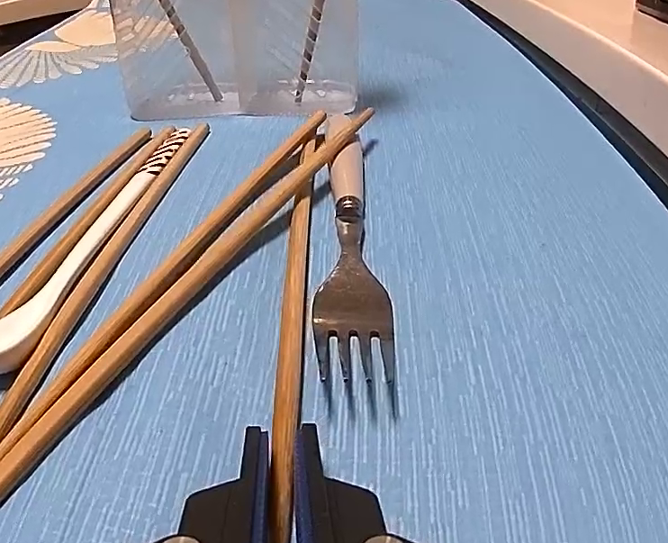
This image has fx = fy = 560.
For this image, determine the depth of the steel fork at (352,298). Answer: 17.4 cm
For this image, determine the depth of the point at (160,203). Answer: 22.4 cm
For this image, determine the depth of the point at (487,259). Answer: 19.5 cm
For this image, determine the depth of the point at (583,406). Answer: 14.1 cm
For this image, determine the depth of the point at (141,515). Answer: 11.0 cm
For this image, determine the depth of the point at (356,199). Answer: 21.4 cm
